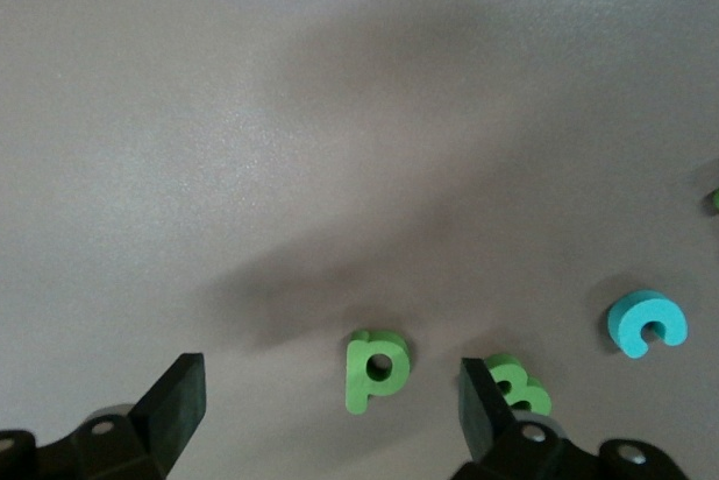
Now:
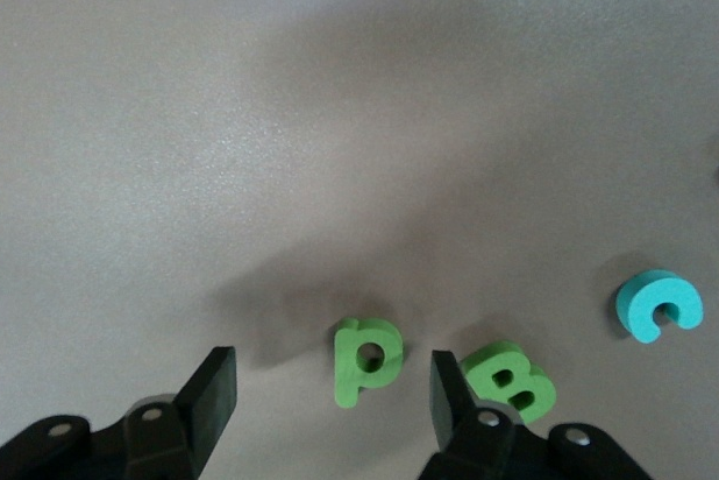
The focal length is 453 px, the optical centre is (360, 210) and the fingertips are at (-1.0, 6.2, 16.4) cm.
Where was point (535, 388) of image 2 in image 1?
[532, 398]
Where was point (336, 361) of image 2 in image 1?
[347, 370]
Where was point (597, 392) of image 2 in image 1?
[589, 402]
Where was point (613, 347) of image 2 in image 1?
[604, 361]
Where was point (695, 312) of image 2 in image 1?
[680, 331]
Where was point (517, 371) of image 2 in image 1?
[515, 382]
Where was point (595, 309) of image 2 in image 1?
[588, 325]
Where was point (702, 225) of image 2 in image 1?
[687, 250]
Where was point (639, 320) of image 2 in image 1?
[628, 337]
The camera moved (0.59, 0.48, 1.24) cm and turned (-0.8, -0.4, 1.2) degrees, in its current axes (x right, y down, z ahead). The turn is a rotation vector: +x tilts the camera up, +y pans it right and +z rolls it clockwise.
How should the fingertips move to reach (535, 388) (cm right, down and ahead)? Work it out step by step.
In image 1: (532, 398)
Lens distortion: small
Without the rotation = (532, 398) rotated by (0.8, 0.4, -1.2) degrees = (538, 387)
Shift in x = 538 - 535 = 3 px, too small to triangulate
Estimated depth ~ 16.0 cm
Right of the camera = (x - centre x) * depth / focal length = (535 - 360) * 16.0 / 453 = 6.2 cm
Down from the camera = (y - centre y) * depth / focal length = (388 - 210) * 16.0 / 453 = 6.3 cm
Offset = (right, down, depth) - fingertips = (6.2, 6.3, 16.0) - (-1.0, 6.2, 16.4) = (7.2, 0.1, -0.4) cm
Between the fingers? no
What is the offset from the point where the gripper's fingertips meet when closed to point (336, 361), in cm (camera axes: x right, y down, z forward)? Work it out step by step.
In image 1: (347, 370)
Lens distortion: small
Without the rotation = (347, 370) rotated by (0.8, 0.4, -1.2) degrees = (353, 363)
Shift in x = 353 - 336 = 17 px
Pixels from centre = 353 - 360 = -7 px
Depth = (focal length * move right - pixels from centre * move ahead) / shift = (453 * 0.59 - (-7) * 1.24) / 17 = (267.27 - (-8.68)) / 17 = 275.95 / 17 = 16.2 cm
Right of the camera = (x - centre x) * depth / focal length = (336 - 360) * 16.2 / 453 = -0.9 cm
Down from the camera = (y - centre y) * depth / focal length = (361 - 210) * 16.2 / 453 = 5.4 cm
Offset = (right, down, depth) - fingertips = (-0.9, 5.4, 16.2) - (-1.0, 6.2, 16.4) = (0.1, -0.8, -0.2) cm
Between the fingers? yes
